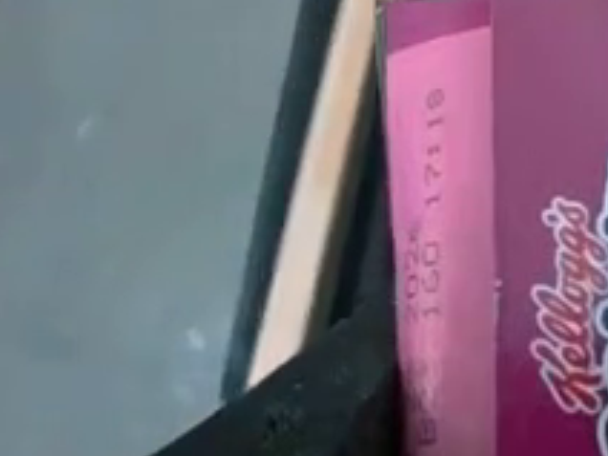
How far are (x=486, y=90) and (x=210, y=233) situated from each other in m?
1.201

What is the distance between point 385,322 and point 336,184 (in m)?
0.178

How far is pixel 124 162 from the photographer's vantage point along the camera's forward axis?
4.497 ft

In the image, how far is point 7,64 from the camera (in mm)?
1525

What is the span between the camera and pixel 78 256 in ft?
4.452

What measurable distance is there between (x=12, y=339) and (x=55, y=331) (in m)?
0.068

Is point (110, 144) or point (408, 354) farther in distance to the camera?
point (110, 144)

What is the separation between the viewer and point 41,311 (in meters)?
1.355

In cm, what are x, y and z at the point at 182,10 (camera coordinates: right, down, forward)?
(-17.3, -32.2, 141.0)

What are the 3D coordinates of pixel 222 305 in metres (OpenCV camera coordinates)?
(-0.096, 0.096, 1.232)

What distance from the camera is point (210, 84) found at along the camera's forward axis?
134.8 cm

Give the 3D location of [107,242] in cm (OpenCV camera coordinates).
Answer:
(-25.6, 1.6, 134.2)

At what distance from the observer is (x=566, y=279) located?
7.4 cm

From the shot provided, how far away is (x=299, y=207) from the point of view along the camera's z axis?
283 millimetres

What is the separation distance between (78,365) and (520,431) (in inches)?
50.25

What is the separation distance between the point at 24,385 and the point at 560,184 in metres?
1.329

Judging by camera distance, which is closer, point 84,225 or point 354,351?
point 354,351

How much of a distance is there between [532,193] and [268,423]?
0.028 meters

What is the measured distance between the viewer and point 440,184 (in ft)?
0.269

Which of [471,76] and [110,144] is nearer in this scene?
[471,76]

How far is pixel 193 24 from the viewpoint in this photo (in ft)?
4.568
